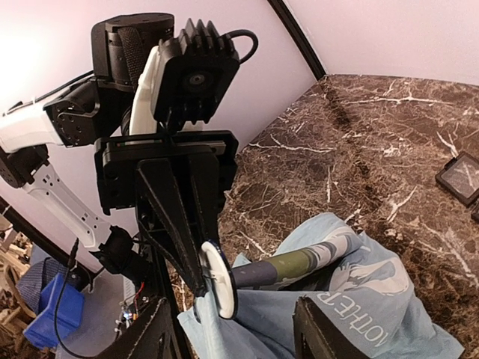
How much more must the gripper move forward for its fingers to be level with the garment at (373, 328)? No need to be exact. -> approx. 0.03 metres
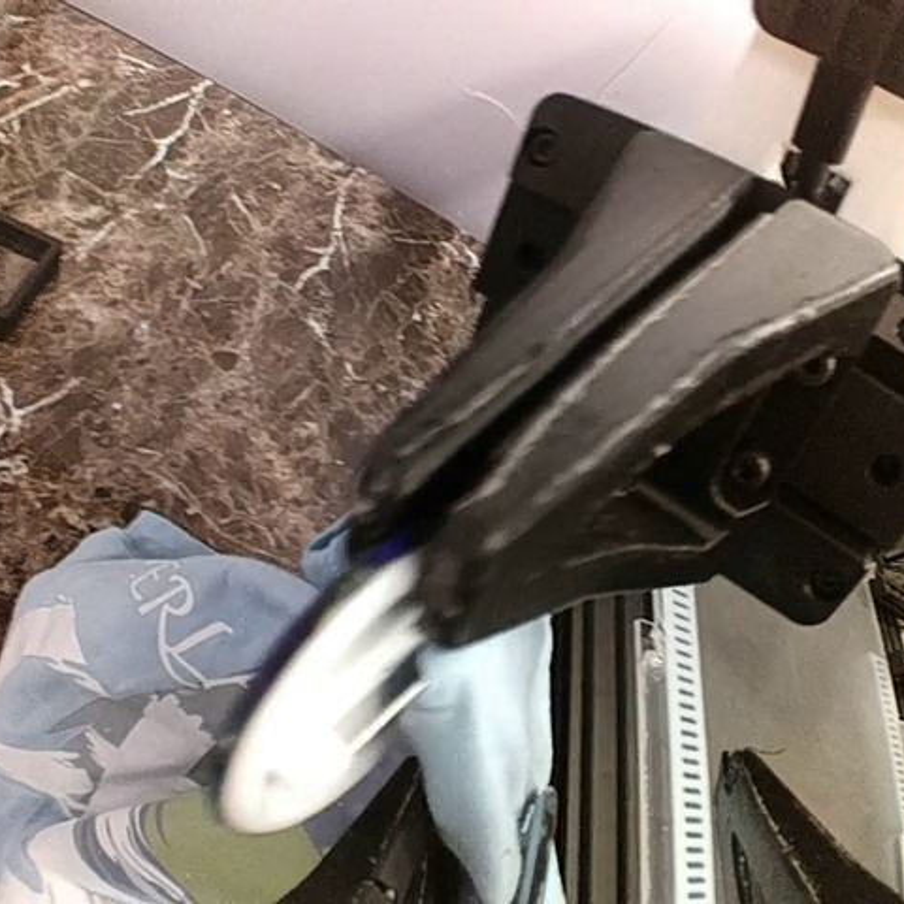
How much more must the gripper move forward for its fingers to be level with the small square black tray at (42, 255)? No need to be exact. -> approx. 0.24 metres
